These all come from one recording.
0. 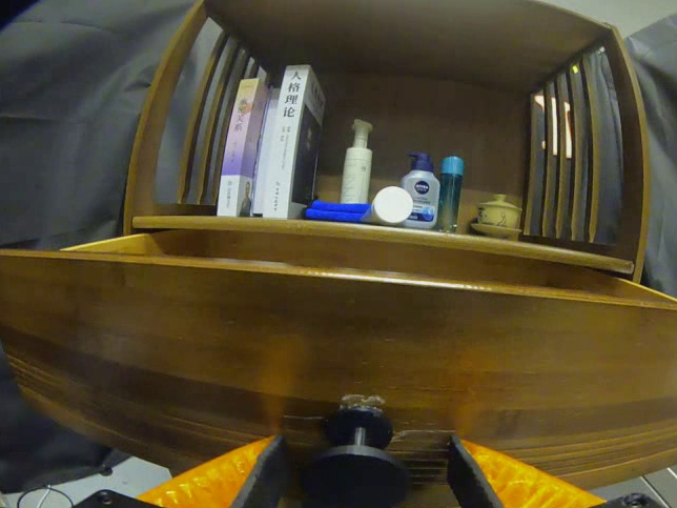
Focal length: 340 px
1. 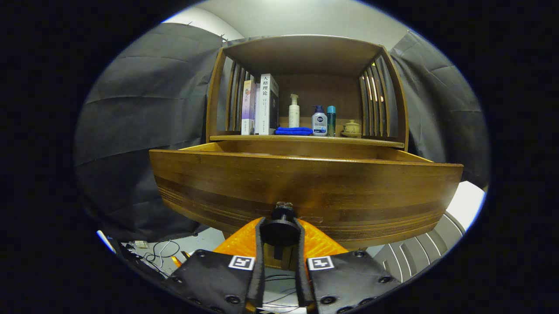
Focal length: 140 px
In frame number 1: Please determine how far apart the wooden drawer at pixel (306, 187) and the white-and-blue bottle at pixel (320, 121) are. 465 mm
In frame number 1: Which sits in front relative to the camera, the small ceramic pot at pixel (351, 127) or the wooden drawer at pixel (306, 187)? The wooden drawer
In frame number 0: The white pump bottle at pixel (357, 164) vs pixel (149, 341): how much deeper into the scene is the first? 409 mm
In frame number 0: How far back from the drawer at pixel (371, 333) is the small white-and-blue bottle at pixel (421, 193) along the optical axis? 409 mm
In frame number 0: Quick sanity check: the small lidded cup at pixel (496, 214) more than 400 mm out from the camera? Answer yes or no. Yes
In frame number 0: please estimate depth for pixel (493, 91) 594 mm
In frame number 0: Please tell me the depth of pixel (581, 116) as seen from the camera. 384 mm
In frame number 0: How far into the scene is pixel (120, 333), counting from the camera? 128 mm
